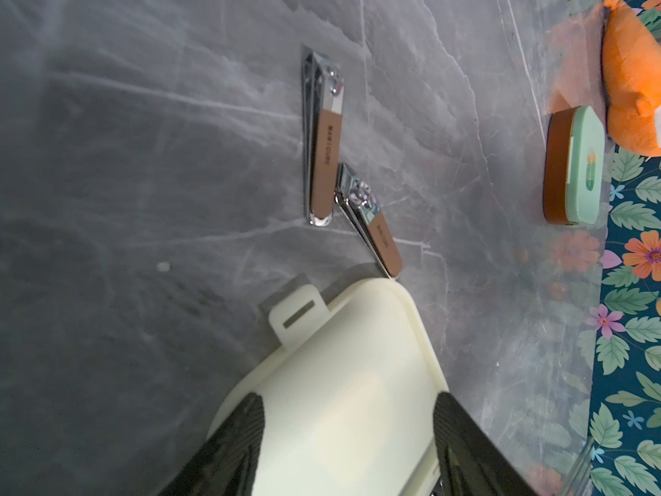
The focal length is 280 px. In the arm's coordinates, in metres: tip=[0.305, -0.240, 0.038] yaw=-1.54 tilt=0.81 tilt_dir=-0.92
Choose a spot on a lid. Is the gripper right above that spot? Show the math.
Lid: pixel (347, 364)
Where the gripper would land: (318, 381)
Offset right in the image ≈ 0.015 m
Offset up in the image ≈ 0.003 m
Image right, in the arm's axes = (cos(yaw), sin(yaw)) = (cos(-1.54), sin(-1.54)) = (0.031, -1.000)
Image up, in the arm's axes = (-sin(yaw), cos(yaw)) = (1.000, 0.031)
Move = offset right × image right + offset up × image up = 0.015 × (0.031, -1.000) + 0.003 × (1.000, 0.031) = (0.003, -0.015) m
Target = tip + move = (0.305, -0.240) + (0.003, -0.015) = (0.308, -0.255) m
Distance to move = √(0.003² + (-0.015)²) = 0.015 m
Lined up (within 0.02 m)? 0.015 < 0.02, so yes
